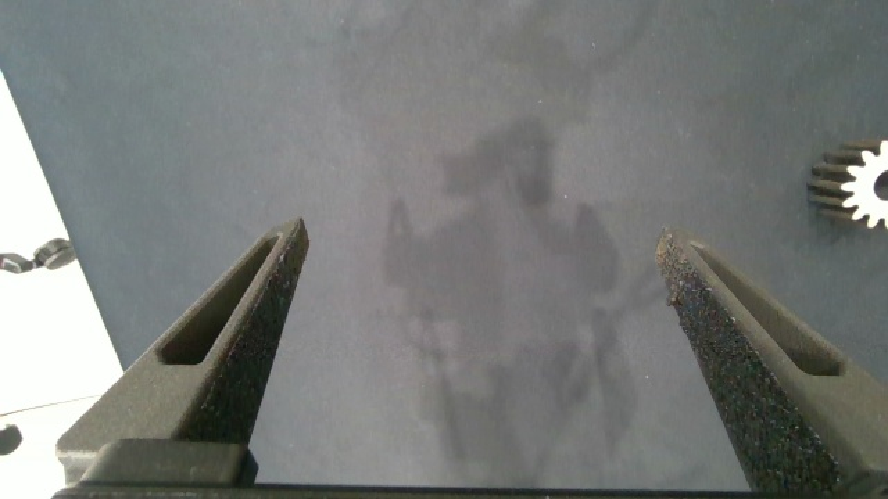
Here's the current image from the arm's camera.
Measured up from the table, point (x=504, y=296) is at 0.0 cm.
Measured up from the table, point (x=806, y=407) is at 19.2 cm.
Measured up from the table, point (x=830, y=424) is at 19.5 cm.
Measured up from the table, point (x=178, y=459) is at 21.3 cm.
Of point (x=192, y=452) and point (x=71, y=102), point (x=192, y=452) is higher.
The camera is 26.0 cm above the table.
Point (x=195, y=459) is 21.3 cm above the table.
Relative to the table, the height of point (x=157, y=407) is 20.5 cm.
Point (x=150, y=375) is 20.0 cm above the table.
